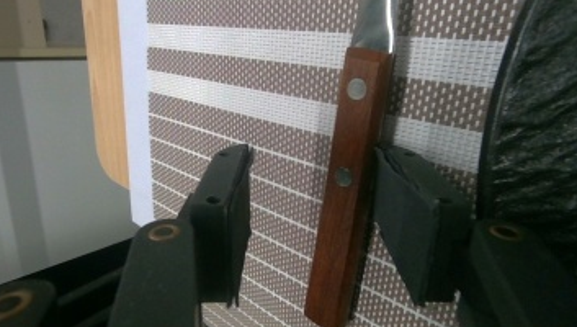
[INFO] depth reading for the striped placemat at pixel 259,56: 13.4 cm.
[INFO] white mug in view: No.
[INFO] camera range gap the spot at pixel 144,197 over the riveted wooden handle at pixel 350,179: 11.3 cm.
